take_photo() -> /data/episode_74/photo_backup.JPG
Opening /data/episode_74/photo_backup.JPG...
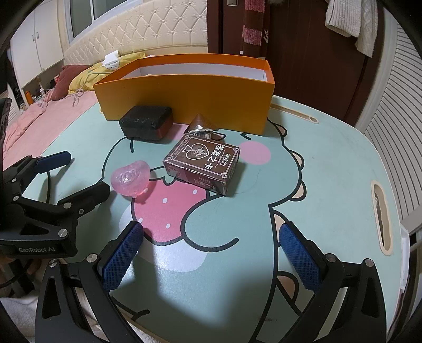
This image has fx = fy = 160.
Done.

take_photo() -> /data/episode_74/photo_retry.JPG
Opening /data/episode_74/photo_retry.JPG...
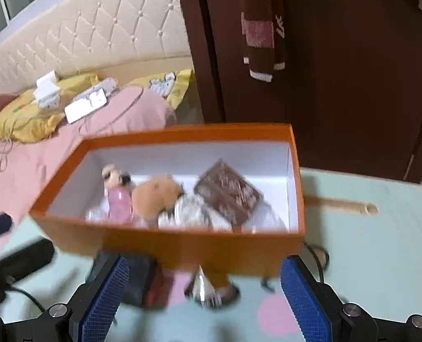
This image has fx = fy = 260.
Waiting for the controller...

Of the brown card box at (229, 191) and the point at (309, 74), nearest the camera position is the brown card box at (229, 191).
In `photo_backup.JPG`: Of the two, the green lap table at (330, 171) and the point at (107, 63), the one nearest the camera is the green lap table at (330, 171).
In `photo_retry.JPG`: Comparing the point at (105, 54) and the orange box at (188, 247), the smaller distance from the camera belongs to the orange box at (188, 247).
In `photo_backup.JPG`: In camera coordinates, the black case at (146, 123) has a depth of 5.9 inches.
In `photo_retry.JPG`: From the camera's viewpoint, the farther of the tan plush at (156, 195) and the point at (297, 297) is the tan plush at (156, 195).
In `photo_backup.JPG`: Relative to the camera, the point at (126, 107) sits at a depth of 7.1 inches.
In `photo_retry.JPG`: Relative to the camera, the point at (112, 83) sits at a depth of 31.5 inches.
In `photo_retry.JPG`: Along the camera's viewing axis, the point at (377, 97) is 23.3 inches out.
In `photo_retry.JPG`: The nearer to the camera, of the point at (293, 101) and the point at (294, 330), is the point at (294, 330).
